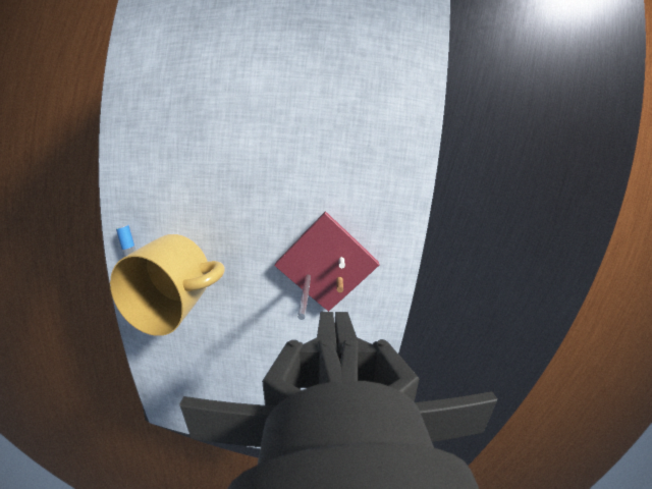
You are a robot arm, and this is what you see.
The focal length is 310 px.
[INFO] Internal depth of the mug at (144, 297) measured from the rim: 2.4in
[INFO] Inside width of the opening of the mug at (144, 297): 2.8in
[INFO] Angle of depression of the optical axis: 72°
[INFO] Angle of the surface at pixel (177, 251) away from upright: 1°
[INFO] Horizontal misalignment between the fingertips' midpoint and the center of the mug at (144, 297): 6.0in
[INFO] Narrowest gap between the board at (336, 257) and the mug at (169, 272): 1.7in
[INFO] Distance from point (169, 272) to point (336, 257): 5.4in
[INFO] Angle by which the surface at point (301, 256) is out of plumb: 90°
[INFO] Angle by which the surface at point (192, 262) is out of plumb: 1°
